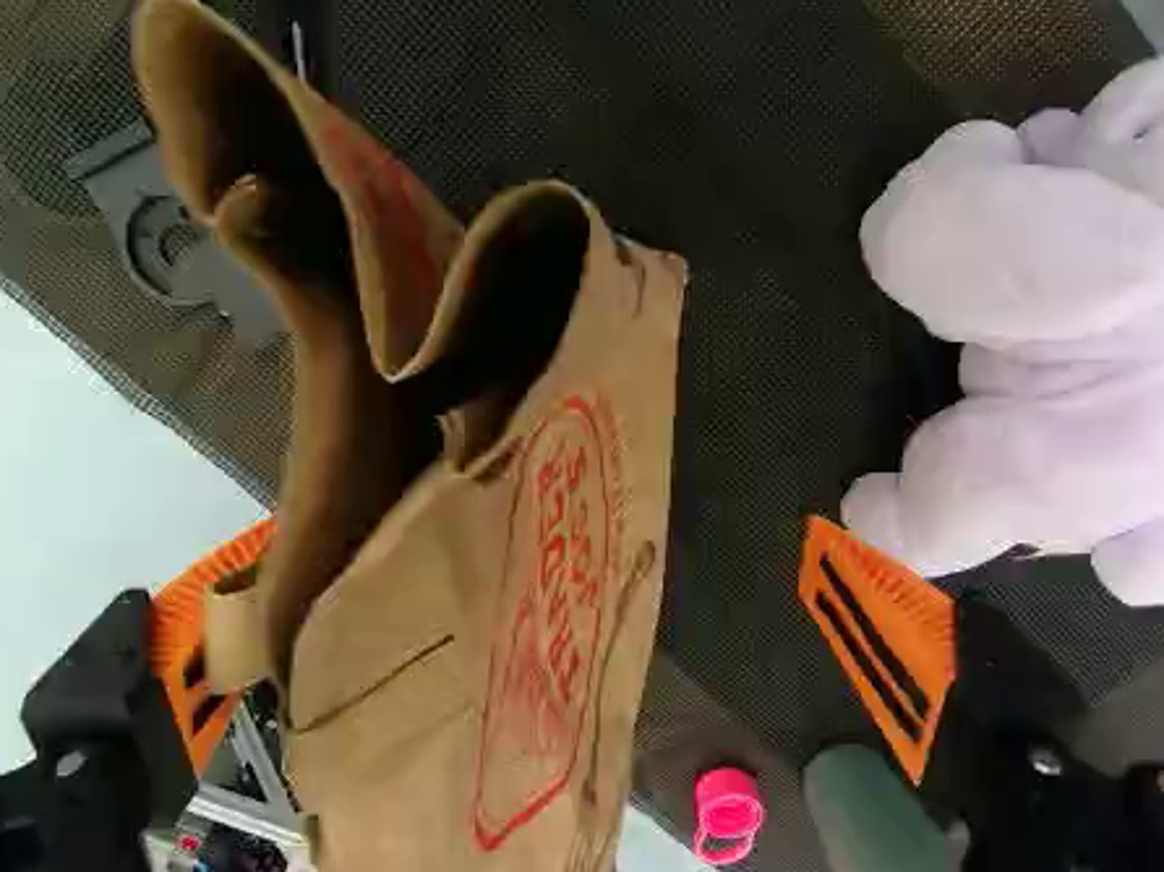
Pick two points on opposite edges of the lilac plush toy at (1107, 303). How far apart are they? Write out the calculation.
True span ~ 24.6 cm
Edge pixels: (1091, 559), (1123, 75)
Apparent span = sqrt((1123 - 1091)**2 + (559 - 75)**2) = 485 px
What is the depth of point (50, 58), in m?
0.377
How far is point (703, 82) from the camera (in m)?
0.383
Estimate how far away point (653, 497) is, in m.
0.413
